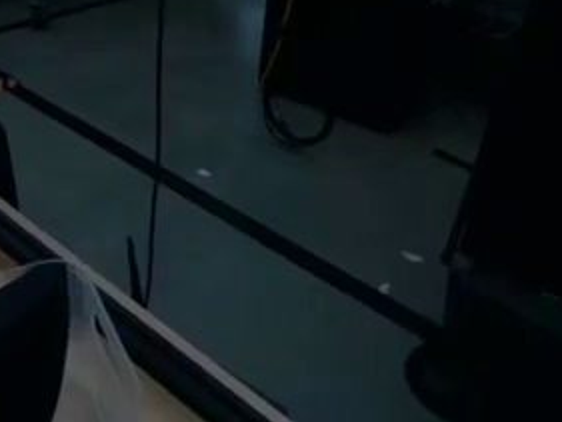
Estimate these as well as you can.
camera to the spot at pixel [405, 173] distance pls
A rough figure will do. 2.3 meters
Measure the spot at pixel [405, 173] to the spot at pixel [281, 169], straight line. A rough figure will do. 0.4 meters
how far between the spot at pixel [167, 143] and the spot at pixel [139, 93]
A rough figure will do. 0.4 meters
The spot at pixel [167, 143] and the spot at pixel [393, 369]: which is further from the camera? the spot at pixel [167, 143]
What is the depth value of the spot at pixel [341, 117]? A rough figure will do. 2.6 meters
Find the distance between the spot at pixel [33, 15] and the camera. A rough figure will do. 2.9 meters
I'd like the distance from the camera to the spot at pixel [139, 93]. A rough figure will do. 2.5 meters
